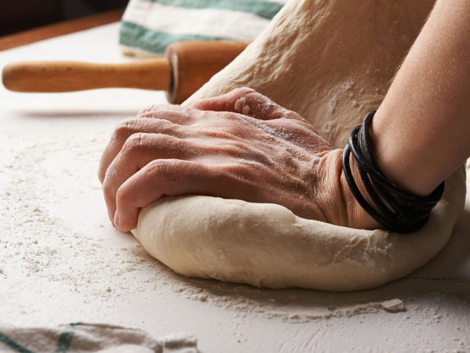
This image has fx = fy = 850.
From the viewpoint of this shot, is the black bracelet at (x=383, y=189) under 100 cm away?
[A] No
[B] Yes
B
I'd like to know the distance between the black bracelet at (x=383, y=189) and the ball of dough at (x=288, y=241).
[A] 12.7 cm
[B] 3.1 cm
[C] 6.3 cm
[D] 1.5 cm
C
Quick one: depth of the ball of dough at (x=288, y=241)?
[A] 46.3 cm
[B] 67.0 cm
A
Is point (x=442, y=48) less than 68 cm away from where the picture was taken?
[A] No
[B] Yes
B
